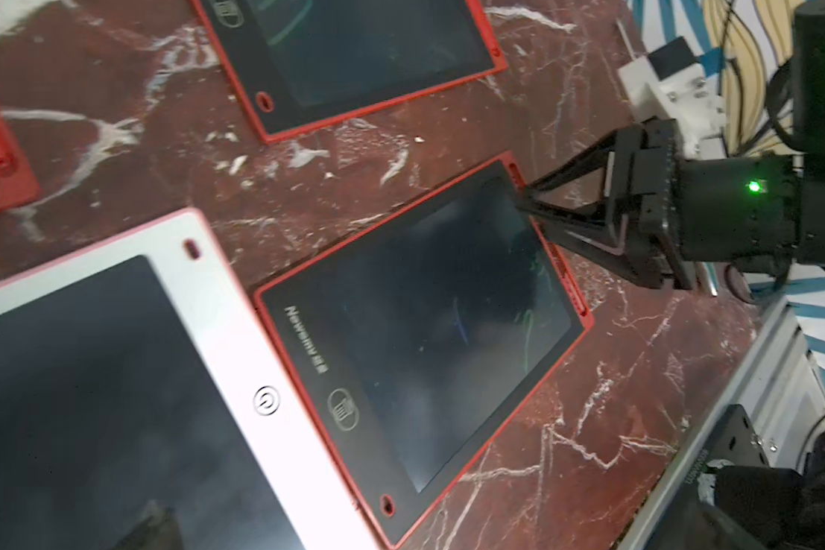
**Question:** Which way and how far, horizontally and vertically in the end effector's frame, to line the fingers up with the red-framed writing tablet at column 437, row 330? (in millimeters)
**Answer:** right: 4 mm and down: 96 mm

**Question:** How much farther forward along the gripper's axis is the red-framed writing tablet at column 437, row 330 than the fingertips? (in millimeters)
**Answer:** 187 mm

